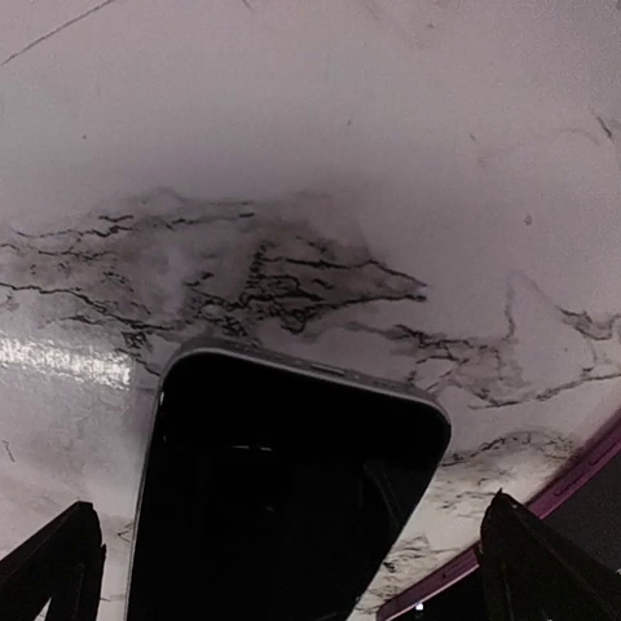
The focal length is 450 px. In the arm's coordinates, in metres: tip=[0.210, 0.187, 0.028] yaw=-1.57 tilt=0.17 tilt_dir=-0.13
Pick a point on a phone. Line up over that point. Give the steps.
Phone: at (291, 466)
Where the gripper would land: (290, 494)
Offset right in the picture ≈ 0.001 m
Offset up in the picture ≈ 0.009 m
Picture right, in the arm's axes = (cos(yaw), sin(yaw)) = (cos(-1.57), sin(-1.57)) = (0.001, -1.000)
Picture up, in the arm's axes = (-sin(yaw), cos(yaw)) = (1.000, 0.001)
Move = offset right × picture right + offset up × picture up = 0.001 × (0.001, -1.000) + 0.009 × (1.000, 0.001) = (0.009, -0.001) m
Target = tip + move = (0.210, 0.187) + (0.009, -0.001) = (0.219, 0.186) m
Length of the move = √(0.009² + (-0.001)²) = 0.009 m
Lined up before moving (within 0.02 m)? 0.009 < 0.02, so yes
